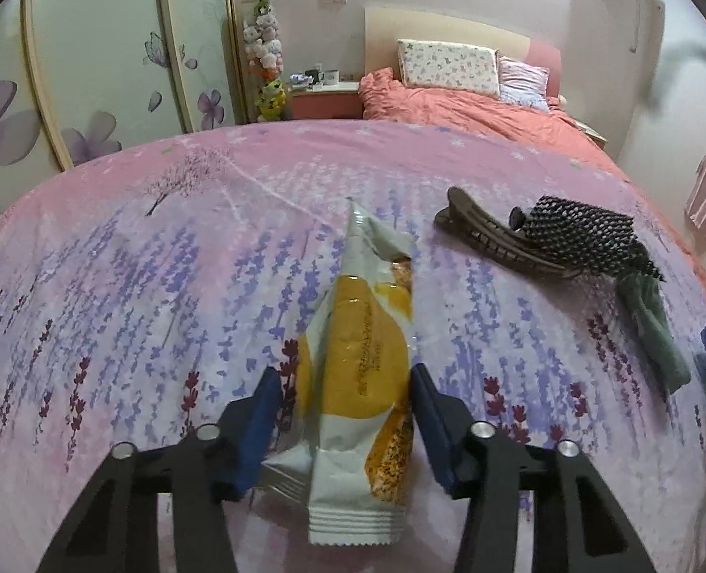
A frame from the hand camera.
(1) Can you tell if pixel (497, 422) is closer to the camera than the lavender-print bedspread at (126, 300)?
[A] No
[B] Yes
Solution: B
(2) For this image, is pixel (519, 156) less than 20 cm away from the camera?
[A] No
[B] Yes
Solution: A
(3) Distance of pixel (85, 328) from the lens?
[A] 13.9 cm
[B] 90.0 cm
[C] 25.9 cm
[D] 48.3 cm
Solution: A
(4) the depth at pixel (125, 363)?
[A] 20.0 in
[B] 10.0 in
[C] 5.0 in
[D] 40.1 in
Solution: C
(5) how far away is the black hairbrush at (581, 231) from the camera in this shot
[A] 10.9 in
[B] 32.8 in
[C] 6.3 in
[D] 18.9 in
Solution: C
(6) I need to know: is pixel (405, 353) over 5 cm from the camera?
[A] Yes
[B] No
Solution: A
